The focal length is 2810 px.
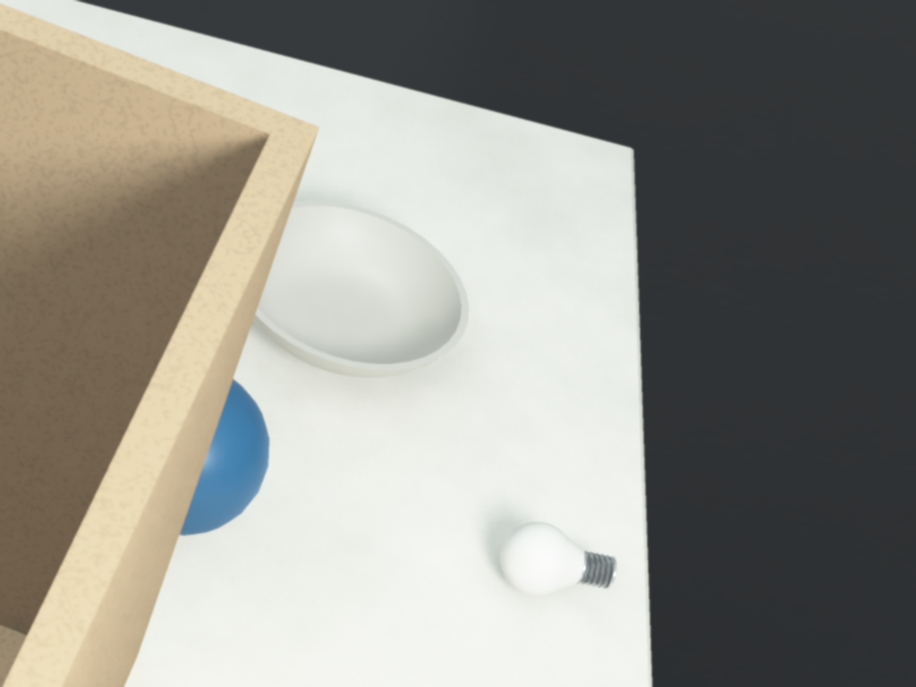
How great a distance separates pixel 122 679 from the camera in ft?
2.78

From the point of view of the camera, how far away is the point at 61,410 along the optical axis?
0.82 meters

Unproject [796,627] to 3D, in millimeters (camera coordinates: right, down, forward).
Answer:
(249, 209, 2068)

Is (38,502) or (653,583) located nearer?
(38,502)

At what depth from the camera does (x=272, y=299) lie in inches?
40.64

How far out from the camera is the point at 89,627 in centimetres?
60.0

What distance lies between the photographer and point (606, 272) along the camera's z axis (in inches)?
43.78

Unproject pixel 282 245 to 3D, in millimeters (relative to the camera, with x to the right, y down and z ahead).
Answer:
(-65, -36, 1046)

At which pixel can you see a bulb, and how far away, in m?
[551, 561], 0.951 m

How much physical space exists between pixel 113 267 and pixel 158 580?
0.11 m

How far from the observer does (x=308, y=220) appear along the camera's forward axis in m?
1.05

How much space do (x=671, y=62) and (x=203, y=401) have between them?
1.90m

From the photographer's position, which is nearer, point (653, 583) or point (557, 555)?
point (557, 555)

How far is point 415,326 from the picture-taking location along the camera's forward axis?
1043 mm

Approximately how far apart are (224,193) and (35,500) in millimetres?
138

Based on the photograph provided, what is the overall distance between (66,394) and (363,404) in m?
0.21

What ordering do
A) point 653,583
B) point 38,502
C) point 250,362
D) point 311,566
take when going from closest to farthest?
point 38,502 → point 311,566 → point 250,362 → point 653,583

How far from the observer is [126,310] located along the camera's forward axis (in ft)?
2.60
